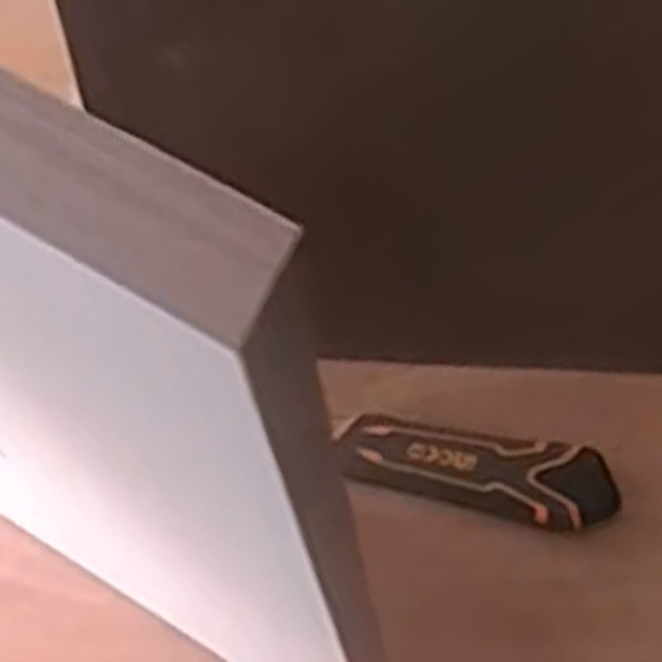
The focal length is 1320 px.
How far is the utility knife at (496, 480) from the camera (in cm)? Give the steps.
Edges: (337, 453), (622, 497)
True size parallel to the image plane ≈ 15.8 cm
Apparent size = √((622 − 337)² + (497 − 453)²) = 288 px
Depth = focal length × true size ÷ apparent size = 1320 × 15.8 ÷ 288 = 72.4 cm
